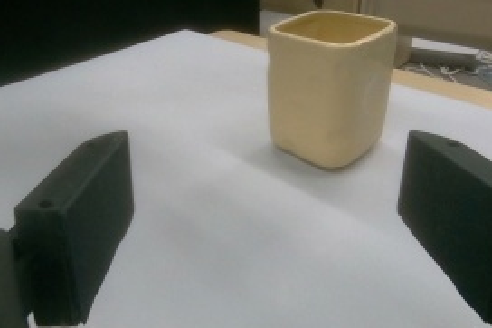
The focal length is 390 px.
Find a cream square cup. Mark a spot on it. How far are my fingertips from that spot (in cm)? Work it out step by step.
Where the fingertips would meet: at (262, 151), depth ≈ 11.2 cm
Cream square cup: at (330, 82), depth ≈ 28.4 cm
Ahead = object depth - fingertip depth = 28.4 - 11.2 = 17.2 cm
Right of the fingertips ≈ 6.2 cm
Down from the fingertips ≈ -4.0 cm
Distance = sqrt(ahead^2 + right^2 + down^2) = sqrt(17.2^2 + 6.2^2 + (-4.0)^2) = 18.7 cm
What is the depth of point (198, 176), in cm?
33.5
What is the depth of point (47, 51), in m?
0.82
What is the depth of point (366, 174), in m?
0.32
